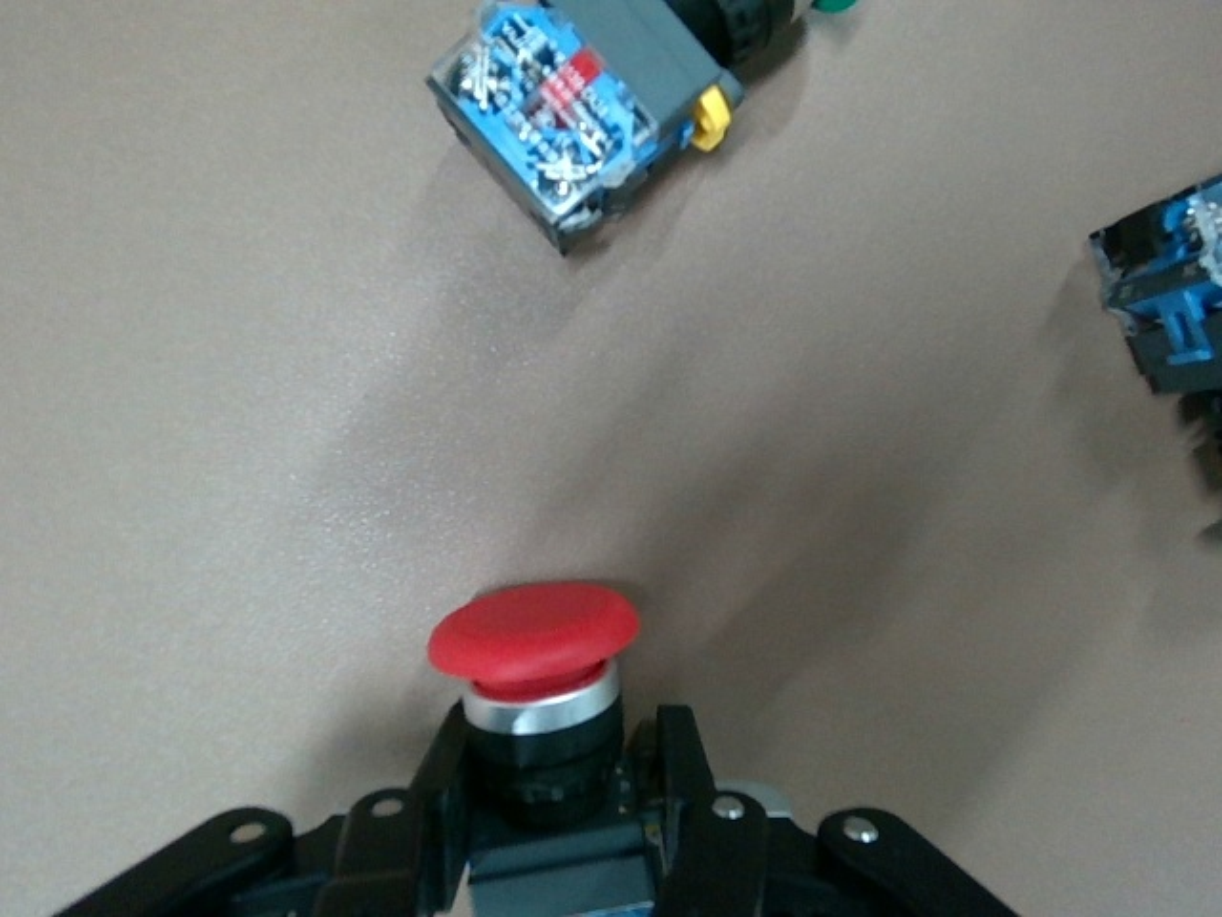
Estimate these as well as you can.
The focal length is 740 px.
length (the red button): 3.9 cm
